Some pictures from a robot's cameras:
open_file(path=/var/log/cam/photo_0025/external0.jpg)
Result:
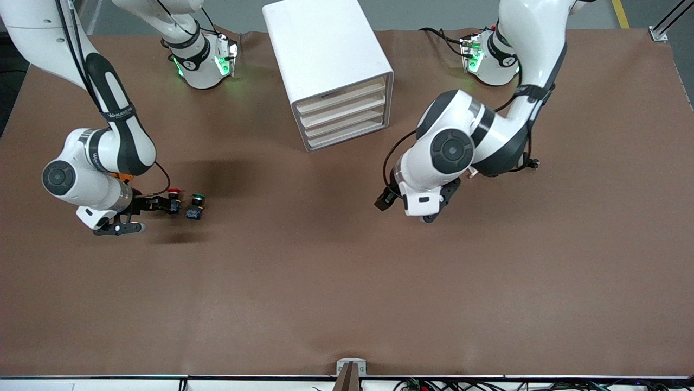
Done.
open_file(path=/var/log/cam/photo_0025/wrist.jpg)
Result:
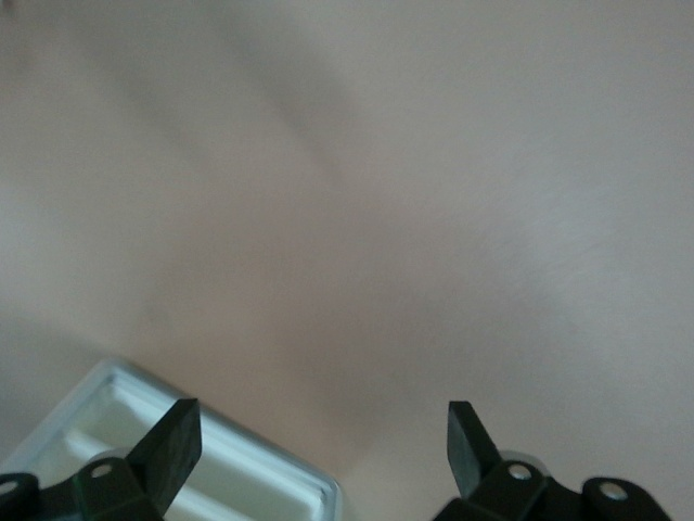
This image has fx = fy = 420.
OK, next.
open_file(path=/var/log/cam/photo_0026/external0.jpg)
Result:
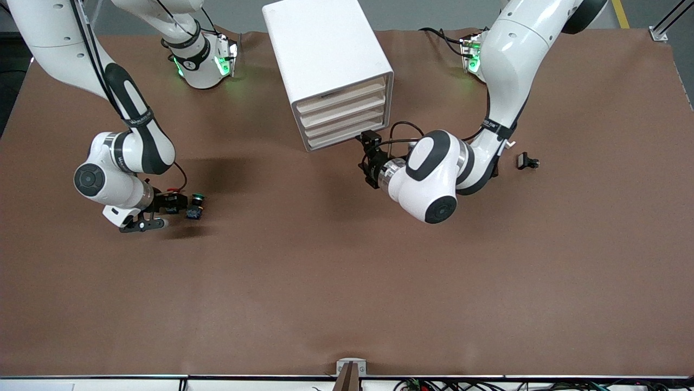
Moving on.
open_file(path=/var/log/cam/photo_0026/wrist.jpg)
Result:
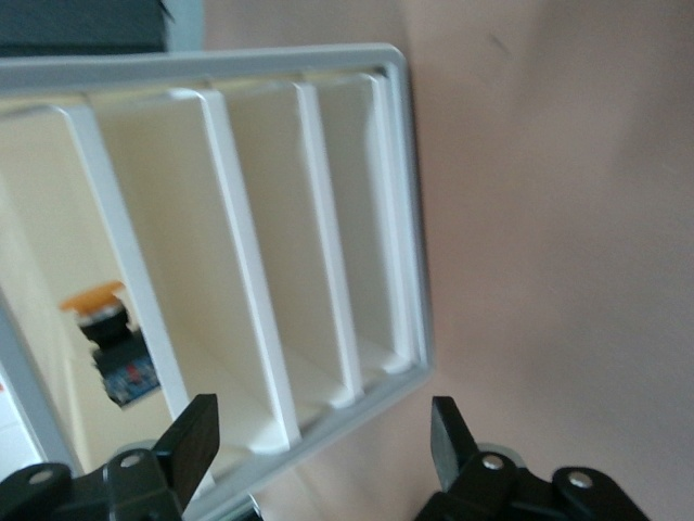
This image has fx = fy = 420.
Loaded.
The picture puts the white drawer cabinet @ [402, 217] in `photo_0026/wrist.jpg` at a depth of thirty-five centimetres.
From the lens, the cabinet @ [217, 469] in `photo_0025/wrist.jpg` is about forty-five centimetres away.
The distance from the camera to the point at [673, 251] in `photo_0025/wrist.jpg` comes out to thirty-two centimetres.
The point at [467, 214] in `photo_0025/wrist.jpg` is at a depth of thirty-three centimetres.
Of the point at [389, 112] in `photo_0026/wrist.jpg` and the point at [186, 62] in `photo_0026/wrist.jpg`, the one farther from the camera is the point at [389, 112] in `photo_0026/wrist.jpg`.
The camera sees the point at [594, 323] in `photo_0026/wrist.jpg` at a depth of twenty-six centimetres.
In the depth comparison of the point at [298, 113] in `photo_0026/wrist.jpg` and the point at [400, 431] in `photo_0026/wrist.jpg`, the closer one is the point at [298, 113] in `photo_0026/wrist.jpg`.
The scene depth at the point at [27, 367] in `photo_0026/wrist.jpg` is twenty-two centimetres.
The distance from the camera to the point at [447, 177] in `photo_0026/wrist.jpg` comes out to thirty-two centimetres.
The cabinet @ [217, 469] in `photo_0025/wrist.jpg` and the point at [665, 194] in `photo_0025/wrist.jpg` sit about forty-nine centimetres from each other.
